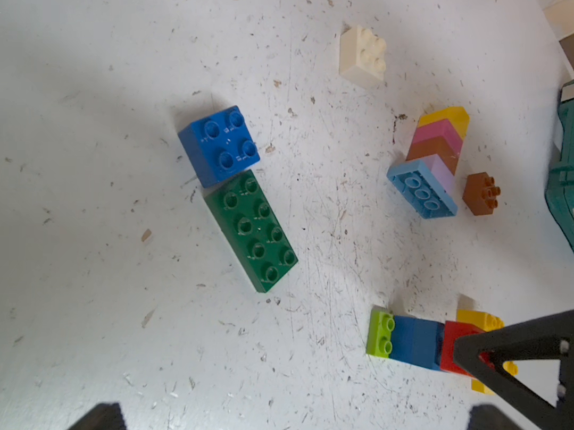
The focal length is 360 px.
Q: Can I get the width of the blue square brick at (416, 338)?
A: Probably around 3.8cm.
